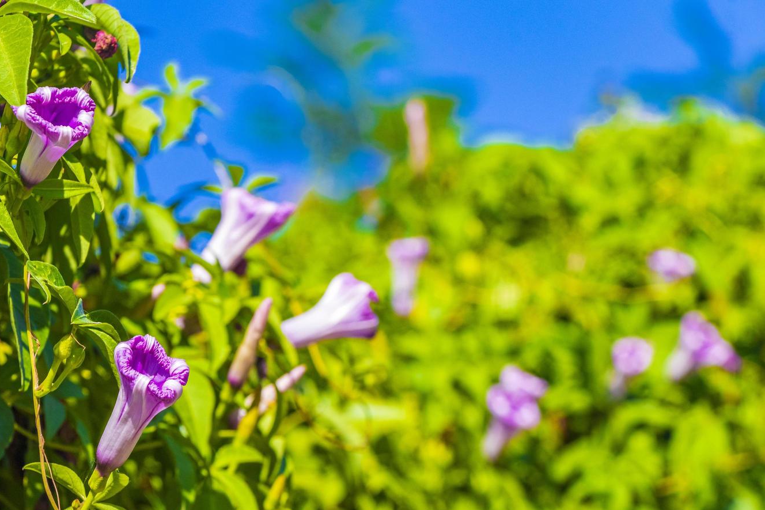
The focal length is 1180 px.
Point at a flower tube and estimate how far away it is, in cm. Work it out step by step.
Location: (138, 396)
Endpoints: (105, 476), (161, 346)
Size in pixels = sqrt((161 - 105)^2 + (476 - 346)^2) = 142 px
True size: about 5.7 cm
Depth = focal length * true size / size in pixels = 1180 * 5.7 / 142 = 47.4 cm
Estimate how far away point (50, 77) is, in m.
0.559
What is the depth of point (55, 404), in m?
0.554
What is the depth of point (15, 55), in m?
0.452
